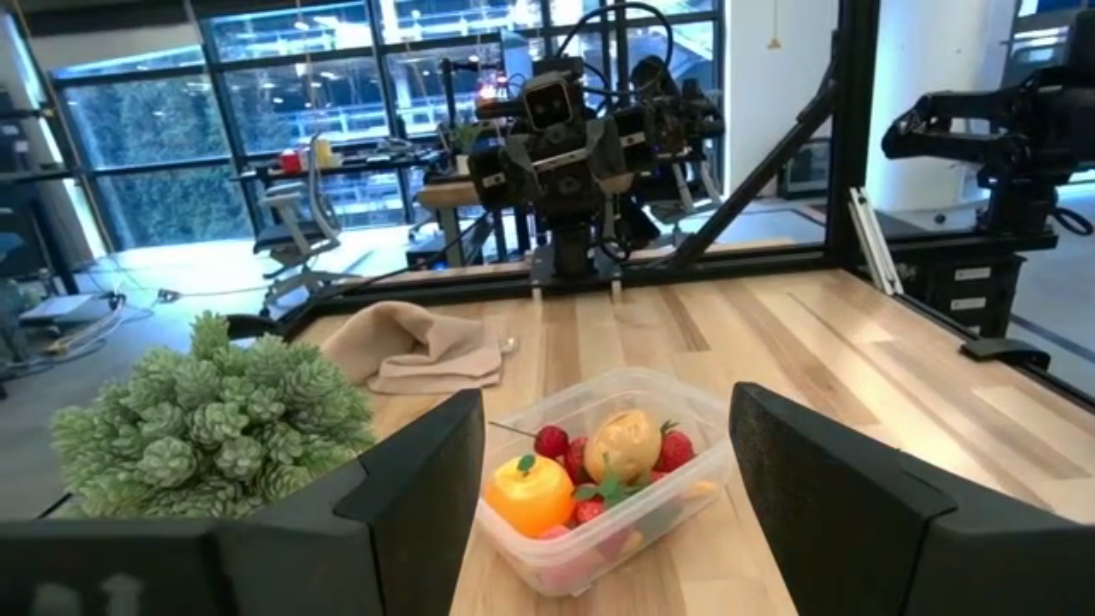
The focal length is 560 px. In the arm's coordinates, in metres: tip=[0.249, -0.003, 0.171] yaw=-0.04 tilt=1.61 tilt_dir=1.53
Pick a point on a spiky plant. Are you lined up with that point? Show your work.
Spiky plant: pixel (202, 438)
Where the gripper would land, going straight down: below the image
Error right in the image: about -0.188 m
Error up in the image: about 0.135 m
Image right, in the arm's axes = (cos(yaw), sin(yaw)) = (cos(-0.04), sin(-0.04)) = (0.999, -0.040)
Image up, in the arm's axes = (-sin(yaw), cos(yaw)) = (0.040, 0.999)
Move = error right * image right + error up * image up = -0.188 * (0.999, -0.040) + 0.135 * (0.040, 0.999) = (-0.182, 0.142) m
Target = tip + move = (0.249, -0.003) + (-0.182, 0.142) = (0.067, 0.139) m
Length of the move = sqrt((-0.182)^2 + 0.142^2) = 0.231 m
Lined up (within 0.02 m)? 0.231 >= 0.02, so no
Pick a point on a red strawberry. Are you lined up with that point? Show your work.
Red strawberry: pixel (553, 442)
Where the gripper would land, going straight down: below the image
Error right in the image: about -0.023 m
Error up in the image: about 0.212 m
Image right, in the arm's axes = (cos(yaw), sin(yaw)) = (cos(-0.04), sin(-0.04)) = (0.999, -0.040)
Image up, in the arm's axes = (-sin(yaw), cos(yaw)) = (0.040, 0.999)
Move = error right * image right + error up * image up = -0.023 * (0.999, -0.040) + 0.212 * (0.040, 0.999) = (-0.014, 0.213) m
Target = tip + move = (0.249, -0.003) + (-0.014, 0.213) = (0.235, 0.210) m
Length of the move = sqrt((-0.014)^2 + 0.213^2) = 0.213 m
Lined up (within 0.02 m)? 0.213 >= 0.02, so no
